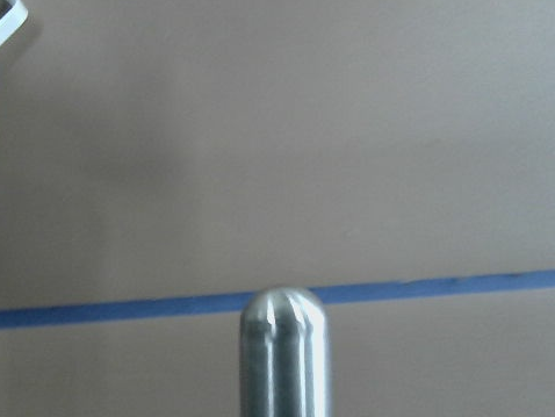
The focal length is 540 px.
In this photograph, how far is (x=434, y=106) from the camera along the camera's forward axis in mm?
321

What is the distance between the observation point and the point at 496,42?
1.091ft

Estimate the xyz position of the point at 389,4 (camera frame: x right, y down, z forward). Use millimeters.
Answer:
(68, -124, 330)

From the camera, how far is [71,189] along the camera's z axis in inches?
11.46

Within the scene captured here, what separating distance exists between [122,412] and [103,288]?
6.4 cm

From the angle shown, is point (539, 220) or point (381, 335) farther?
point (539, 220)

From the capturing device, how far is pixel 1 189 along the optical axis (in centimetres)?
28.7

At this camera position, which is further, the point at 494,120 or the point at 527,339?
the point at 494,120

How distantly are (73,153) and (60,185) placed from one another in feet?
0.062

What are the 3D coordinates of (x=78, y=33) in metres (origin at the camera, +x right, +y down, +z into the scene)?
(-0.116, -0.102, 0.307)

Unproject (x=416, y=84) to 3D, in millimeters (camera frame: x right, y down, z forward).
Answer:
(82, -74, 322)

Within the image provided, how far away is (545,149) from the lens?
32.3 centimetres

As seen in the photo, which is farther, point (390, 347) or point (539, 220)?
point (539, 220)

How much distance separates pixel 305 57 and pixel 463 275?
0.503 feet

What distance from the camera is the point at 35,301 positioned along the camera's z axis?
0.914ft

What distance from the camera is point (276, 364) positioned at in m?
0.125

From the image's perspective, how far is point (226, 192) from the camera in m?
0.300

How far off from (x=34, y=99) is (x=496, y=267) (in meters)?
0.276

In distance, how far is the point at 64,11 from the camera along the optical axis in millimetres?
308

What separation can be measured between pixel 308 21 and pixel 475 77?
0.105 m

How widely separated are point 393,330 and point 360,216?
0.209 feet
